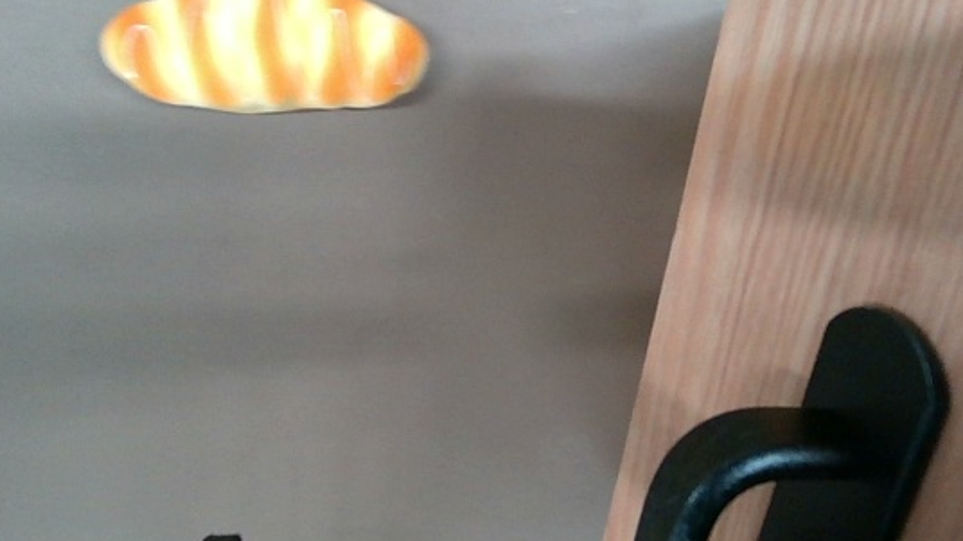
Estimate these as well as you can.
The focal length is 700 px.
i need the depth for the croissant toy at (252,35)
Reply in plain English.
28.9 centimeters.
From the jaws, how far left or right is the croissant toy at (252,35)? Reply in plain English.
That's 8.8 centimeters left.
In camera terms, does the TCP go up or down to point at the croissant toy at (252,35)? Reply in plain English.
Up from the camera's view.
